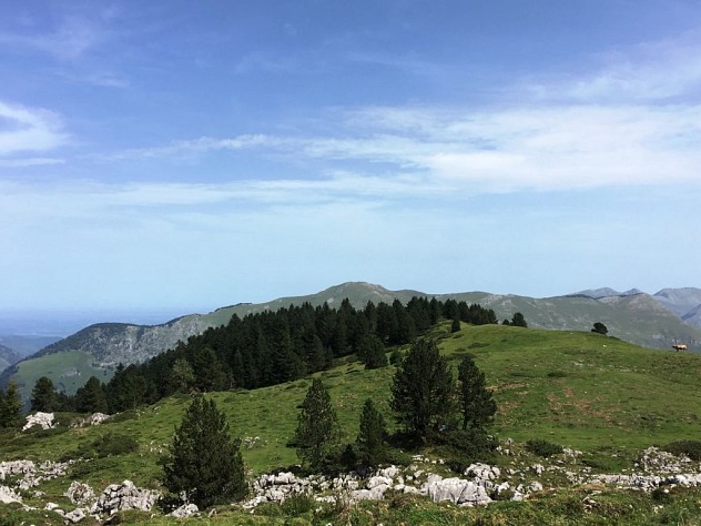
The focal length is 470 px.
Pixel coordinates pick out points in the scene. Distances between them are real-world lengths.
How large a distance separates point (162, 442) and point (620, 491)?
168 feet

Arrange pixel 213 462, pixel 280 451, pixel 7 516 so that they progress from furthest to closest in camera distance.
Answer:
pixel 280 451 > pixel 213 462 > pixel 7 516

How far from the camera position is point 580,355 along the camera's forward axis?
73651mm

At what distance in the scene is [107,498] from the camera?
114 feet

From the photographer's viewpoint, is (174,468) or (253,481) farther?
(253,481)

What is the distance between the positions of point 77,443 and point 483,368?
5695 cm

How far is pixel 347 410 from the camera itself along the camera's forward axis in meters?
59.0

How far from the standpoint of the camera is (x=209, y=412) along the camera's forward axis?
110 ft

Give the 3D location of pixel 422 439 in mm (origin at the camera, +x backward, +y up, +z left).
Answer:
(-42565, -16153, -6494)

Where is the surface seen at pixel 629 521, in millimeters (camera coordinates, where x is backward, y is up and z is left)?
(-17315, -9546, -10289)

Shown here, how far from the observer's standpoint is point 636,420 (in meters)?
47.0

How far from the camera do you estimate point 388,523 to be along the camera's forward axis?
17.7m

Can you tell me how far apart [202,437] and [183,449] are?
54.3 inches

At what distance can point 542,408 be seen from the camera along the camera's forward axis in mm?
52326

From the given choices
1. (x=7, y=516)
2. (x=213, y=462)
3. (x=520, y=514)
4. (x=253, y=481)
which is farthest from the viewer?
(x=253, y=481)

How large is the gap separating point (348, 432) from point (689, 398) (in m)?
39.3

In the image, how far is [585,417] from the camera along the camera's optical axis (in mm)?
49091

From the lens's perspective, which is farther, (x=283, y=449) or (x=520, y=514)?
(x=283, y=449)

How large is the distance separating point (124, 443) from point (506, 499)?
48.7m

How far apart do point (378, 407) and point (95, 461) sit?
3229 centimetres

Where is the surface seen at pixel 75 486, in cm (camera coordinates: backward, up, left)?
(-4181, -2010, 2460)

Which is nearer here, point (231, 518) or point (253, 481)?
point (231, 518)

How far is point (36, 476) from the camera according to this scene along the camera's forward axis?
48145mm
